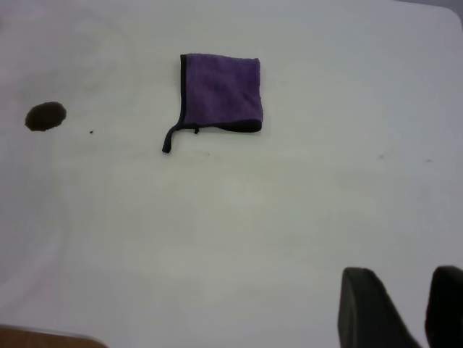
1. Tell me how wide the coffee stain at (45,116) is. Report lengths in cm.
5.2 cm
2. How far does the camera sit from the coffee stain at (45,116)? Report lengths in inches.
22.6 in
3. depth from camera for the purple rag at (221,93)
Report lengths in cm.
59.3 cm
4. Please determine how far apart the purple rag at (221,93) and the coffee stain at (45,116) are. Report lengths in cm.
22.9 cm
